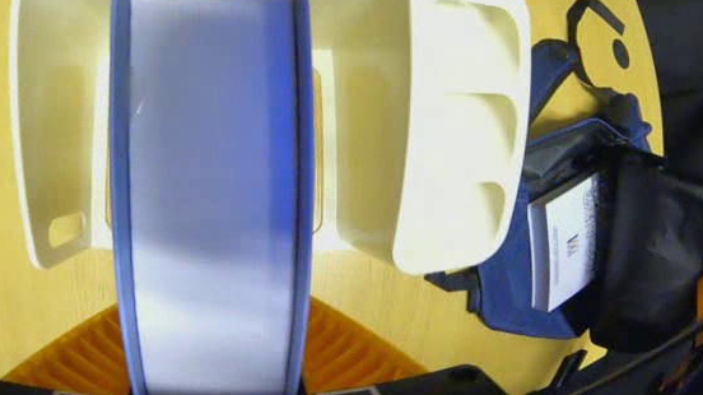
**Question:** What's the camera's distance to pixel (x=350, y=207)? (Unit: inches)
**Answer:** 14.3

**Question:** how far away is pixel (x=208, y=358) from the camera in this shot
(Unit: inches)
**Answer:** 3.6

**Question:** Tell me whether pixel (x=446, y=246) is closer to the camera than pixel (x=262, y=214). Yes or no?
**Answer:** No.

